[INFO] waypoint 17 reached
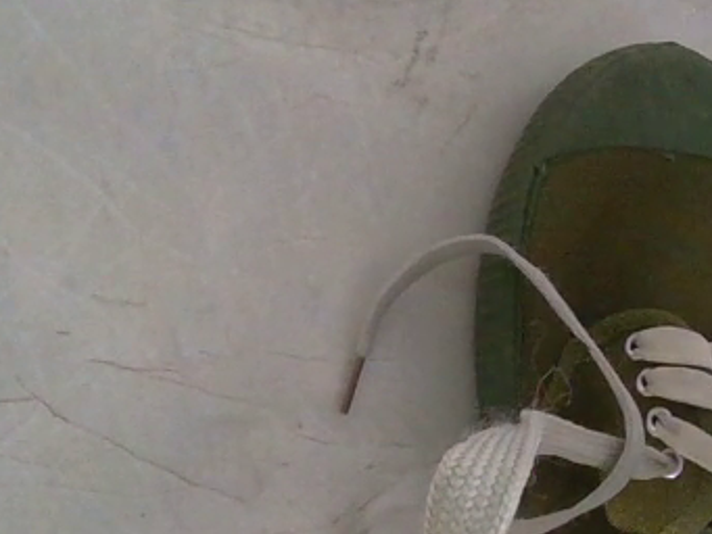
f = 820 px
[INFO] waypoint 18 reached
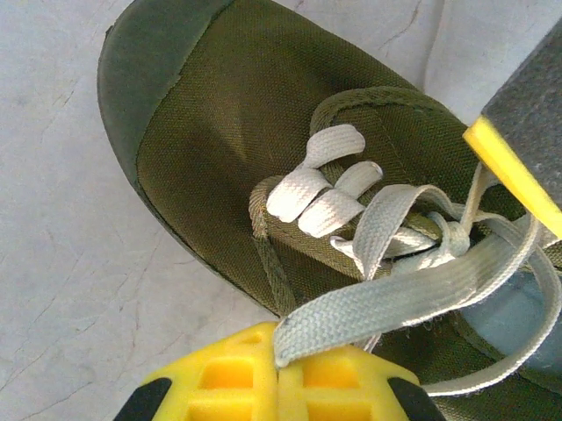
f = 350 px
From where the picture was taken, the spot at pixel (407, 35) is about 0.160 metres away.
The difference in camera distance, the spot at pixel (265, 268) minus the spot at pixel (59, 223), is -0.044 metres.
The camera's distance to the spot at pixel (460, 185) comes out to 0.105 metres.
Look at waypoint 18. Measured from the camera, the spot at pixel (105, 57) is 0.135 metres away.
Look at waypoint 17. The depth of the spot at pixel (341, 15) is 0.254 metres.
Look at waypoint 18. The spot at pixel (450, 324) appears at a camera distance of 0.124 metres.
